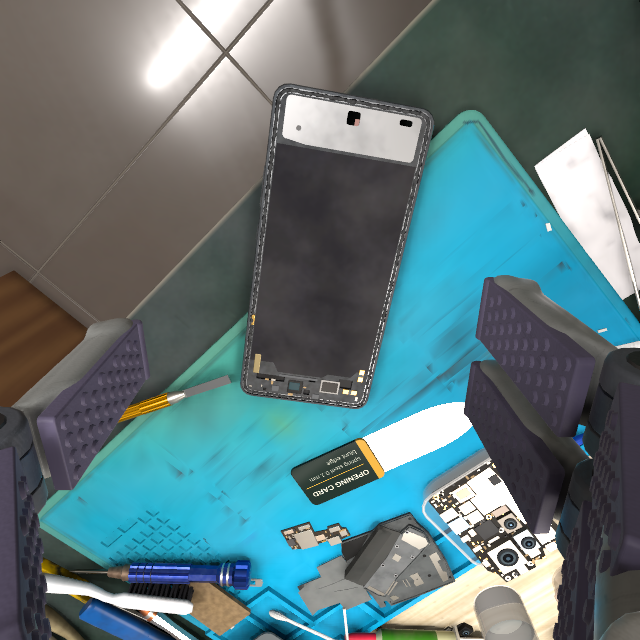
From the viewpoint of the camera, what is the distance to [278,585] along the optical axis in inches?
13.59

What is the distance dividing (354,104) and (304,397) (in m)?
0.16

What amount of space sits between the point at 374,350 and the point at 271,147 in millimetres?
118

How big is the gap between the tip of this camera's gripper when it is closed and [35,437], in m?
0.07

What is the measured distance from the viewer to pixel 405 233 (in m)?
0.24

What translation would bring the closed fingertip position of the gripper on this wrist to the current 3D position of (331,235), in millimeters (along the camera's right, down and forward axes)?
(8, -54, 108)

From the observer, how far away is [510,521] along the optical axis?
11.67 inches

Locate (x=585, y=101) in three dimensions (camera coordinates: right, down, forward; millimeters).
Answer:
(125, -103, 225)

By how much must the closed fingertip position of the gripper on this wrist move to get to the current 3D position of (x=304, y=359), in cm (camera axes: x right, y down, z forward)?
(-0.6, 1.0, 13.6)

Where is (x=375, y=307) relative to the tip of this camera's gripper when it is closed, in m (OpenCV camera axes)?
(0.032, -0.019, 0.124)

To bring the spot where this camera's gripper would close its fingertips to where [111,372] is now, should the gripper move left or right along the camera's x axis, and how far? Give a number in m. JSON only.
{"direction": "left", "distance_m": 0.047}

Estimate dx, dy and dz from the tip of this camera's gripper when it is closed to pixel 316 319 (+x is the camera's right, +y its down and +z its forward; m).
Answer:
(0.001, -0.012, 0.126)

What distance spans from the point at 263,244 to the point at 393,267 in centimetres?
6.7

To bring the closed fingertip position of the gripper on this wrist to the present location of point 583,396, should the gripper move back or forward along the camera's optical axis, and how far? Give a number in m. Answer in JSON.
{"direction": "back", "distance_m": 0.039}

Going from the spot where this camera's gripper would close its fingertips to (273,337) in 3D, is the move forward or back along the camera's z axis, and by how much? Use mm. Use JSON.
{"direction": "forward", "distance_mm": 130}

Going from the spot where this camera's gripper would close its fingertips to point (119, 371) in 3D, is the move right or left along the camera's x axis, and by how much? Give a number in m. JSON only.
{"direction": "left", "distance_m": 0.047}

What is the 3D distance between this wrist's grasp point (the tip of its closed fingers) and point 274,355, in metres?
0.14

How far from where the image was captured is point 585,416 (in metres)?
0.10

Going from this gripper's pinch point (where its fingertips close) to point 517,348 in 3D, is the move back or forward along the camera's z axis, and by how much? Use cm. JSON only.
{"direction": "back", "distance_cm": 1.8}

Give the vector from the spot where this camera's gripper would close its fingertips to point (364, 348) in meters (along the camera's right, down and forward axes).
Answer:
(0.027, 0.004, 0.133)
